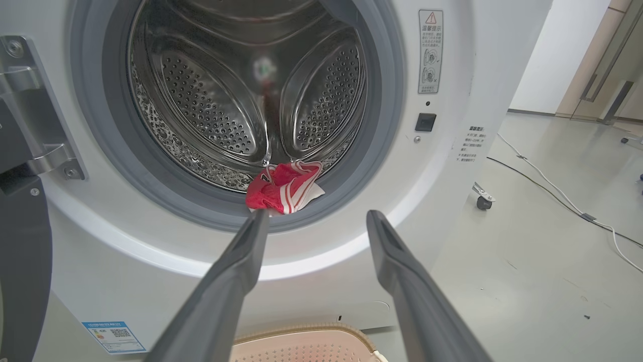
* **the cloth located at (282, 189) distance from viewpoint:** 37.0 cm
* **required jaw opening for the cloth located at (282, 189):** 10.4 cm
